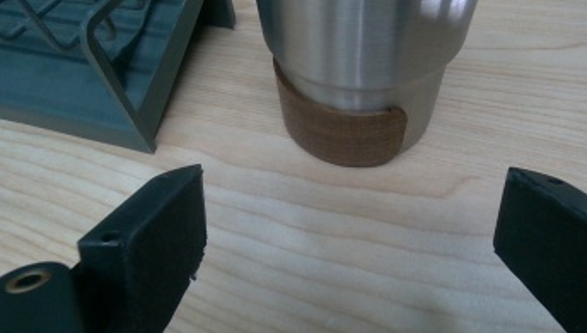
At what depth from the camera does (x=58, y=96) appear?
0.169 metres

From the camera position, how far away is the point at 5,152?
176 millimetres

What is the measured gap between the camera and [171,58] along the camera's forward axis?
17.0 cm

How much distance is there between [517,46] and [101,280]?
20.5 centimetres

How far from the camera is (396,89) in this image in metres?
0.116

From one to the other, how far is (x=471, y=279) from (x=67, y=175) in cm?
16.7

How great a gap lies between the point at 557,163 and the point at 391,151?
0.221ft

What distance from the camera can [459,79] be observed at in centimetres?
17.3

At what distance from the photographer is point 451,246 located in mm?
128

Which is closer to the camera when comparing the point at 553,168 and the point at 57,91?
the point at 553,168

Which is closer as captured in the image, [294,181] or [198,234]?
[198,234]

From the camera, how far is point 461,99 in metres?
0.166

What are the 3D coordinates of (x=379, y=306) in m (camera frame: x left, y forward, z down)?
(-0.028, 0.119, 0.046)

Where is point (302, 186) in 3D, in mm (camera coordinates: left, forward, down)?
(-4, 148, 8)

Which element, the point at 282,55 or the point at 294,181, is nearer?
the point at 282,55

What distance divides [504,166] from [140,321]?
138mm

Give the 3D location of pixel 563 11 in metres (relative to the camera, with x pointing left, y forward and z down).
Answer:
(-0.149, 0.195, -0.085)

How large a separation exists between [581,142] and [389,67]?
0.101 m

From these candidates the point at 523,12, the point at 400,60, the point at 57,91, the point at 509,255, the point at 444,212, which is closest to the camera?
the point at 509,255

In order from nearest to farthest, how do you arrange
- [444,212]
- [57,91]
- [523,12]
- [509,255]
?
1. [509,255]
2. [444,212]
3. [57,91]
4. [523,12]

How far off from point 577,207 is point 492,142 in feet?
0.300

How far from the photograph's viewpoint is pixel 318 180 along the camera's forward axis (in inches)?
5.88

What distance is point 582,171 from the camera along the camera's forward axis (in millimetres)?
139
